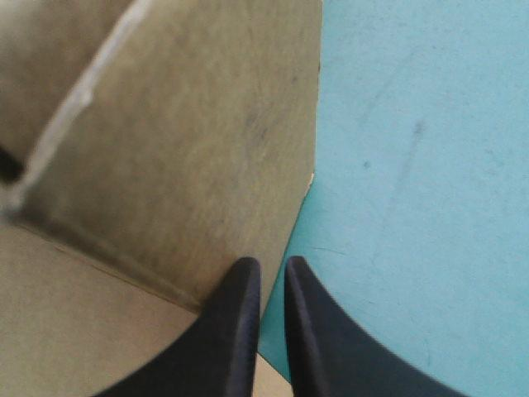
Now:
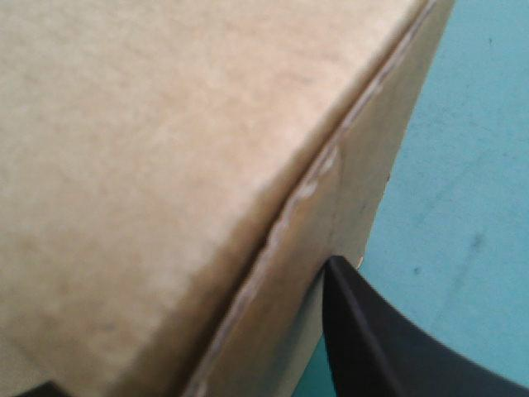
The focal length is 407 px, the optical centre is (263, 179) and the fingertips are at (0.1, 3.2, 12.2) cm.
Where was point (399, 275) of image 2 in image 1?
[351, 171]
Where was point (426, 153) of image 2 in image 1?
[361, 59]
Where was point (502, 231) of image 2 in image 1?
[440, 115]
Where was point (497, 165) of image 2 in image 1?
[428, 58]
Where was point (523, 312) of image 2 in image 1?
[468, 181]
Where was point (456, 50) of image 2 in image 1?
out of view
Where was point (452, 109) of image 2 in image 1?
[380, 14]
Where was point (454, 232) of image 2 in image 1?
[397, 124]
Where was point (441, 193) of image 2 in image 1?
[380, 91]
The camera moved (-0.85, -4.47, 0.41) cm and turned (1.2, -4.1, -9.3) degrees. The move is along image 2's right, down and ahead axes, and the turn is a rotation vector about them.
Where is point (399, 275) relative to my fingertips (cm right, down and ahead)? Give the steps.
Match in image 1: (351, 171)
Lens distortion: small
With the camera's turn undone = (351, 171) rotated by (-1.2, 4.1, 9.3) degrees = (381, 196)
Parallax in y = 196 - 275 = -79 px
Pixels from centre = 196 - 179 = 17 px
Depth = (focal length × move down - pixels from centre × move ahead) / parallax = (407 × (-4.47) - 17 × 0.41) / (-79) = (-1819.29 - 6.97) / (-79) = -1826.26 / (-79) = 23.1 cm
Right of the camera = (x - centre x) × depth / focal length = (399 - 263) × 23.1 / 407 = 7.7 cm
Down from the camera = (y - centre y) × depth / focal length = (275 - 179) × 23.1 / 407 = 5.4 cm
From the fingertips = (right, down, depth) - fingertips = (7.7, 5.4, 23.1) - (0.1, 3.2, 12.2) = (7.6, 2.2, 10.9) cm
Between the fingers? no
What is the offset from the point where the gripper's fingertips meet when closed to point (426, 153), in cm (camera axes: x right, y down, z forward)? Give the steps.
Match in image 1: (361, 59)
Lens distortion: small
With the camera's turn undone = (361, 59) rotated by (-1.2, 4.1, 9.3) degrees = (410, 86)
Parallax in y = 86 - 153 = -67 px
Pixels from centre = 86 - 179 = -93 px
Depth = (focal length × move down - pixels from centre × move ahead) / parallax = (407 × (-4.47) - (-93) × 0.41) / (-67) = (-1819.29 - (-38.13)) / (-67) = -1781.16 / (-67) = 26.6 cm
Right of the camera ≈ 10.5 cm
Down from the camera ≈ -1.7 cm
From the fingertips = (right, down, depth) - fingertips = (10.5, -1.7, 26.6) - (0.1, 3.2, 12.2) = (10.4, -4.9, 14.4) cm
Between the fingers? no
